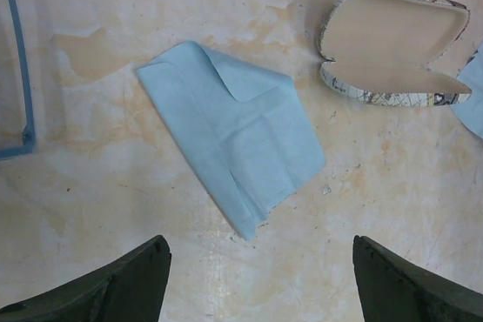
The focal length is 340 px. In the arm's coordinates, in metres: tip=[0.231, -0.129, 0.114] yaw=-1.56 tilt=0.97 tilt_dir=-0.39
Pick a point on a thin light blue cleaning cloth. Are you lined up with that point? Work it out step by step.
Thin light blue cleaning cloth: pixel (234, 116)
Spot straight below the gripper: (191, 228)
Gap right in the image ≈ 0.030 m
Gap up in the image ≈ 0.082 m
Image right, in the arm's axes = (cos(yaw), sin(yaw)) = (cos(-1.56), sin(-1.56)) = (0.011, -1.000)
Image up, in the arm's axes = (-sin(yaw), cos(yaw)) = (1.000, 0.011)
Move = gap right · image right + gap up · image up = 0.030 · (0.011, -1.000) + 0.082 · (1.000, 0.011) = (0.082, -0.029) m
Goal = tip + move = (0.231, -0.129) + (0.082, -0.029) = (0.313, -0.158) m
Distance to move = √(0.082² + (-0.029)²) = 0.087 m
Lined up (within 0.02 m)? 0.087 ≥ 0.02, so no
